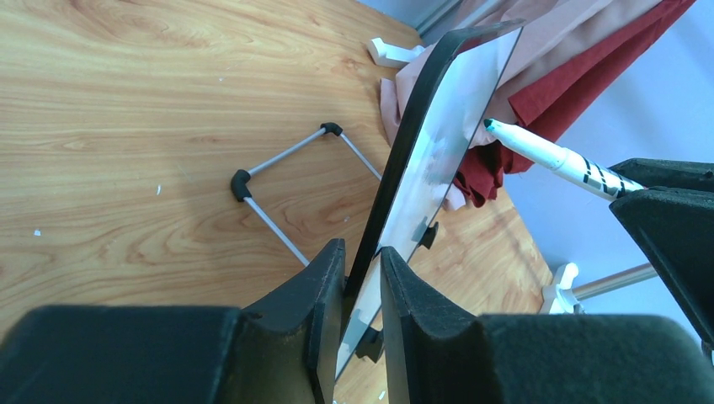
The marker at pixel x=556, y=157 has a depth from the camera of 12.5 cm.
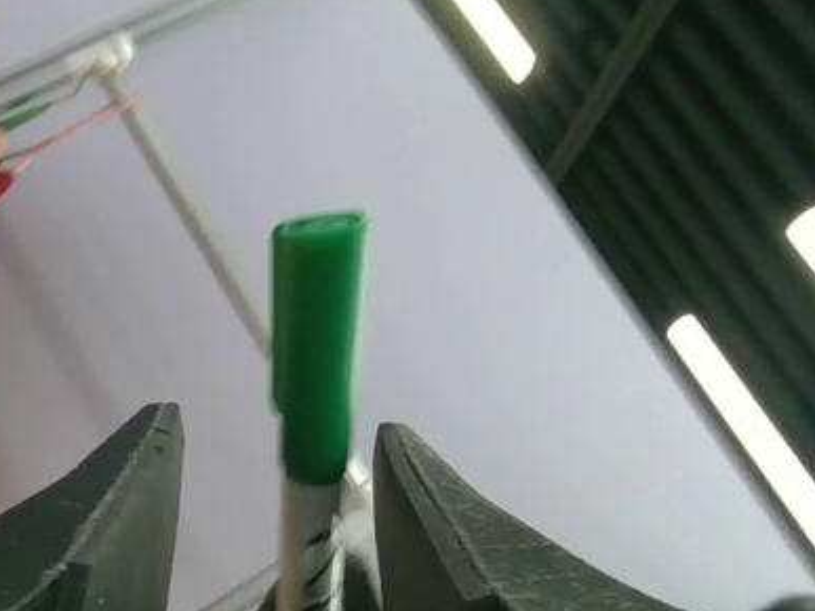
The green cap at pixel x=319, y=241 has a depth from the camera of 11.5 cm.
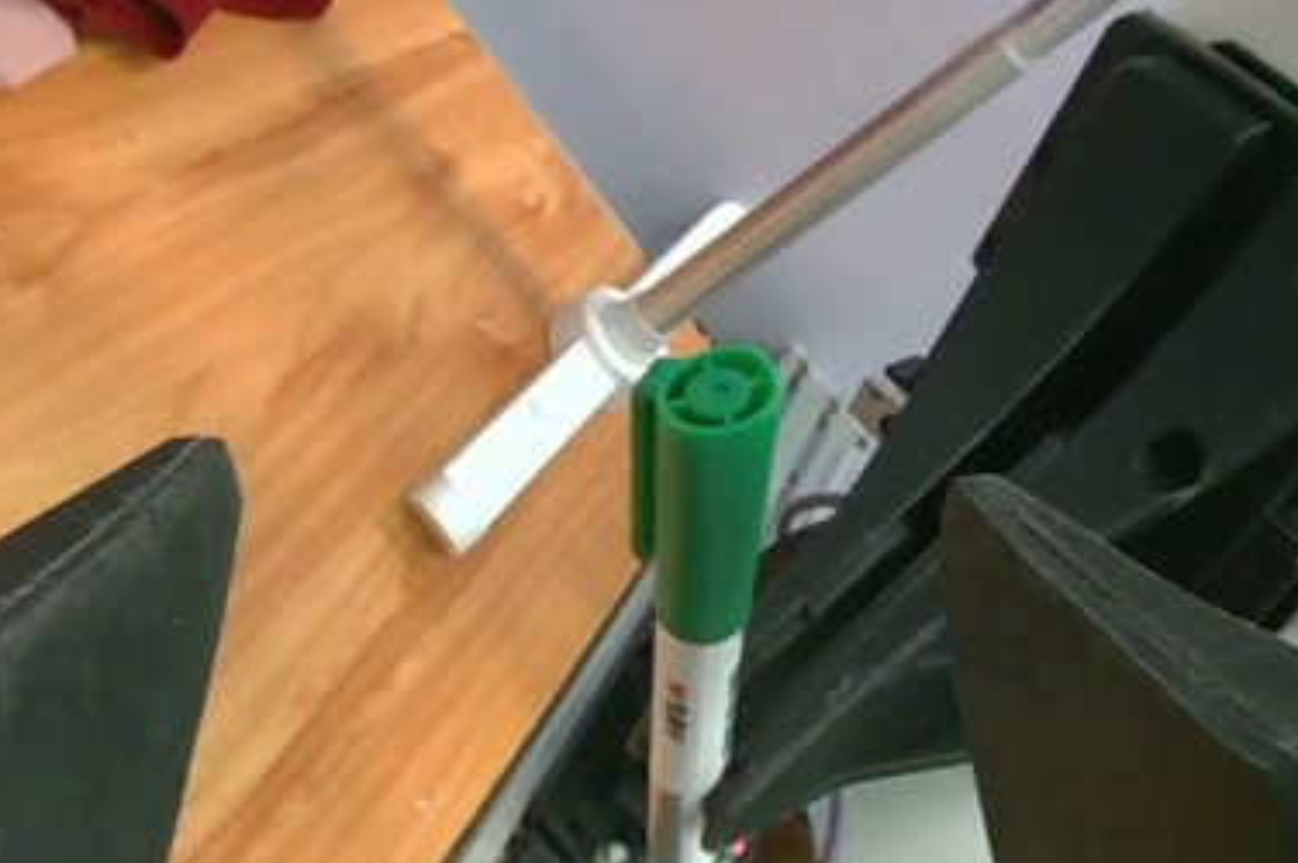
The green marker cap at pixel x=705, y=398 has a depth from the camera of 14.2 cm.
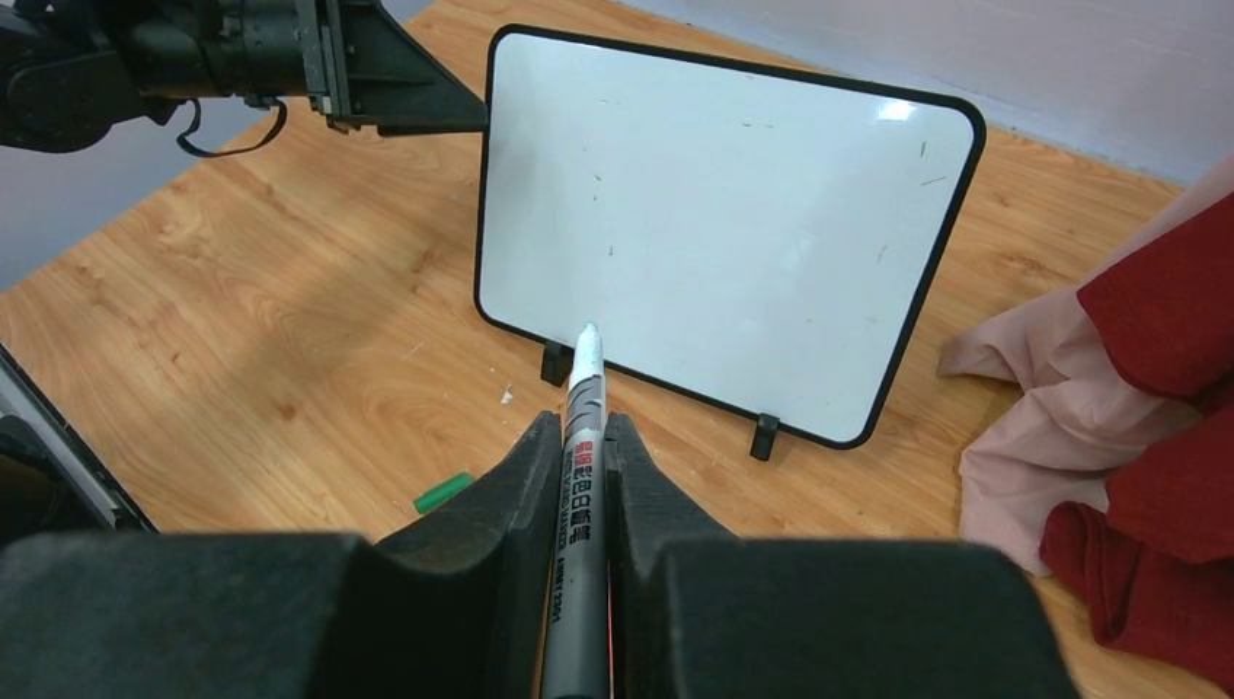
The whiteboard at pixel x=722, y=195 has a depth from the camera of 37.2 cm.
